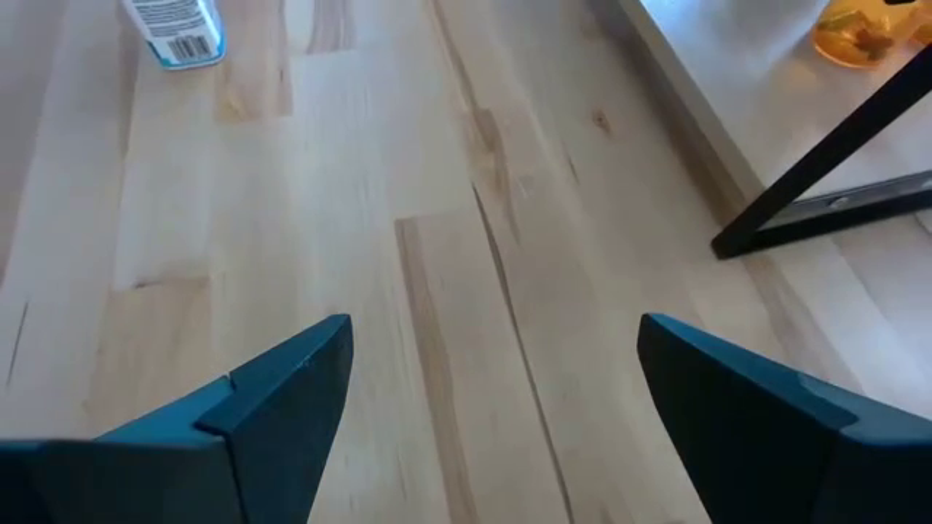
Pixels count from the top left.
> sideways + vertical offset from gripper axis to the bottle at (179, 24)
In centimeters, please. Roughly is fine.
The gripper should go 17 centimeters left and 9 centimeters up.
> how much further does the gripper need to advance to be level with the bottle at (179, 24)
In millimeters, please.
The bottle at (179, 24) is 187 millimeters ahead.
